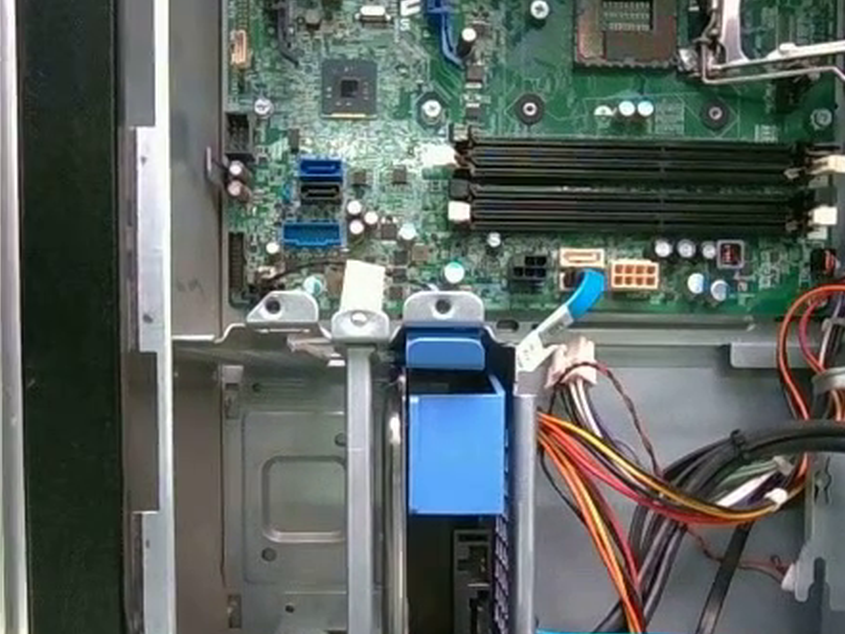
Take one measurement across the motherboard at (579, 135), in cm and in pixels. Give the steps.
Real size ≈ 24.7 cm
Endpoints: (223, 135), (834, 135)
Apparent size = 834 - 223 = 611 px
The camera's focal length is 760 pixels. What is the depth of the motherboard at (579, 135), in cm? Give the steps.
Depth = focal length · real size / apparent size = 760 · 24.7 / 611 = 30.7 cm
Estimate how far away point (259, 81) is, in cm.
30.0
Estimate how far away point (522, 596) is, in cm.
17.8
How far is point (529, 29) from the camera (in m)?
0.30
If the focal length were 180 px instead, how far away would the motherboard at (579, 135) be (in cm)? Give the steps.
Depth = focal length · real size / apparent size = 180 · 24.7 / 611 = 7.3 cm
